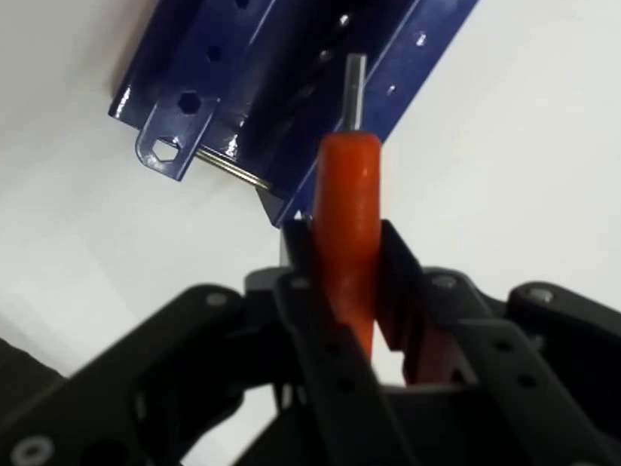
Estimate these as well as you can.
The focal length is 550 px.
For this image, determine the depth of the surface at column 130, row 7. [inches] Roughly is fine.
10 in.
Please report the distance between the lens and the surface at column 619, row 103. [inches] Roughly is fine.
13 in.
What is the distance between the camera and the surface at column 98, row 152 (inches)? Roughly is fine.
11 in.
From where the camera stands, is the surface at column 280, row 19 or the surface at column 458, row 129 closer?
The surface at column 280, row 19.
